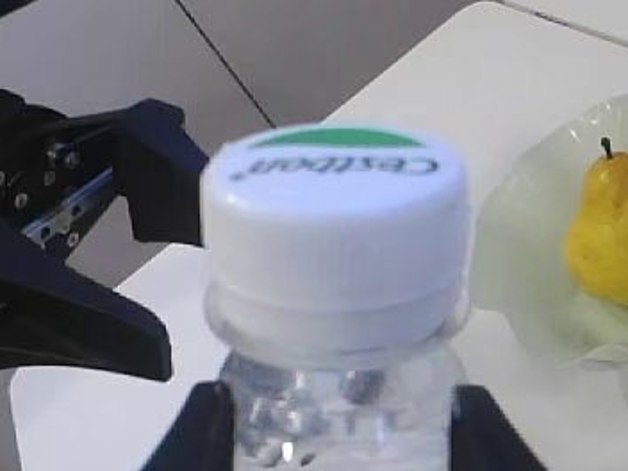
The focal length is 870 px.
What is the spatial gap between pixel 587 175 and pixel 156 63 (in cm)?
96.8

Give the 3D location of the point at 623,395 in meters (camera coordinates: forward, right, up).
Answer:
(0.487, 0.173, -0.089)

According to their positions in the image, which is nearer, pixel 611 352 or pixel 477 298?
pixel 611 352

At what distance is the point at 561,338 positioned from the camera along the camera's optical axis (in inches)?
20.24

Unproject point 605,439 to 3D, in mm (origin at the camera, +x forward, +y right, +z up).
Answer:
(476, 159, -111)

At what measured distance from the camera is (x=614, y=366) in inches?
19.80

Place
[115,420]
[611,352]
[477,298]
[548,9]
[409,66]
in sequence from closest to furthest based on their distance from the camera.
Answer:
[611,352] < [477,298] < [115,420] < [548,9] < [409,66]

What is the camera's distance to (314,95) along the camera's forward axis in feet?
4.794

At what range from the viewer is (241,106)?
1.432 m

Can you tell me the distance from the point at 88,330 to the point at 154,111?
0.116 m

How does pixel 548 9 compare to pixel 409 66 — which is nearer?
pixel 548 9

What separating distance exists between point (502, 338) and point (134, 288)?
43.5 cm

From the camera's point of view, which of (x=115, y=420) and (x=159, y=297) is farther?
(x=159, y=297)

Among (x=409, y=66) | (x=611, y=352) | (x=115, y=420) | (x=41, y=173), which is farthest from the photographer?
(x=409, y=66)

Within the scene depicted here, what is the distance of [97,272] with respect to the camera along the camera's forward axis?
138.7 cm

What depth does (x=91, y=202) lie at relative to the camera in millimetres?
365

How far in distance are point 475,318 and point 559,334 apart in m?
0.082

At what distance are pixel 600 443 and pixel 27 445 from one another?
0.516 metres

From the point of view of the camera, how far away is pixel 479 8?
889mm

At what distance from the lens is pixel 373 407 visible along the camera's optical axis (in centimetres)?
10.5

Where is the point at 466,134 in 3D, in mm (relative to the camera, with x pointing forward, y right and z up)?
(749, 132, 87)

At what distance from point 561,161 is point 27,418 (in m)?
0.532

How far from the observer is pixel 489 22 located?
2.806 ft
